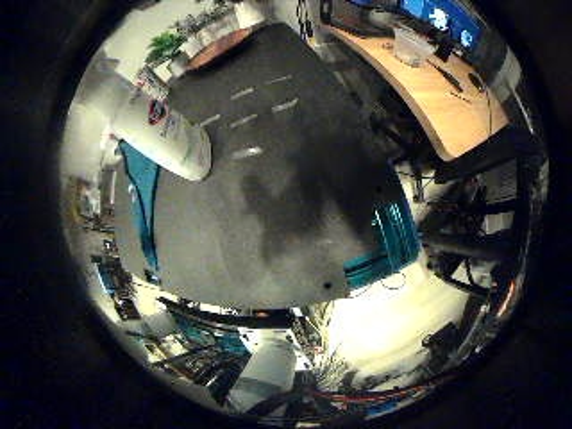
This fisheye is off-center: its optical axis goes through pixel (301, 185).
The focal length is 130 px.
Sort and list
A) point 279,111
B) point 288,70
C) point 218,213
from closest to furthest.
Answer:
point 218,213 < point 279,111 < point 288,70

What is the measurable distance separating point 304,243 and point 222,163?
16.2 centimetres

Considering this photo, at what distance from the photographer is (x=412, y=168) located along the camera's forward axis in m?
0.83

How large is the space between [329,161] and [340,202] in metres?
0.05

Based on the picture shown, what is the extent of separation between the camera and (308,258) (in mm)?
139

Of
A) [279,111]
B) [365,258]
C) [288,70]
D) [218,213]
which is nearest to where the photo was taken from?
[365,258]

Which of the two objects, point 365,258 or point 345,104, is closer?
point 365,258

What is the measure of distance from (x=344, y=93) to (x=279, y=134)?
0.12m

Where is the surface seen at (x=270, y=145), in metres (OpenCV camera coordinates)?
(-0.045, -0.047, 0.178)

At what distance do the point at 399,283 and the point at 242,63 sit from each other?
1.32m

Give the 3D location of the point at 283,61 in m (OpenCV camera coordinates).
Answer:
(-0.045, -0.257, 0.229)

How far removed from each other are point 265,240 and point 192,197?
0.14 metres

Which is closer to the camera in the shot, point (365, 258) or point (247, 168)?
point (365, 258)

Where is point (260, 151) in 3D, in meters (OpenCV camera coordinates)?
(-0.061, -0.040, 0.178)

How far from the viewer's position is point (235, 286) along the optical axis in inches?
5.38

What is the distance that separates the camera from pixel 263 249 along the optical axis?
0.15 metres

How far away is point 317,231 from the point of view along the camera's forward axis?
146mm

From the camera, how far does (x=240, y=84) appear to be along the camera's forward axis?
224mm

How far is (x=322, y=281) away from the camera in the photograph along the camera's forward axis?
130 millimetres

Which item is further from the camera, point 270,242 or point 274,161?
point 274,161

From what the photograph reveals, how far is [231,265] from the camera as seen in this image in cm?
14.5

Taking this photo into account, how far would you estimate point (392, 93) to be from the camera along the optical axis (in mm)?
540

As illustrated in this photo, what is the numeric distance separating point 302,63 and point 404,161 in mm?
1006
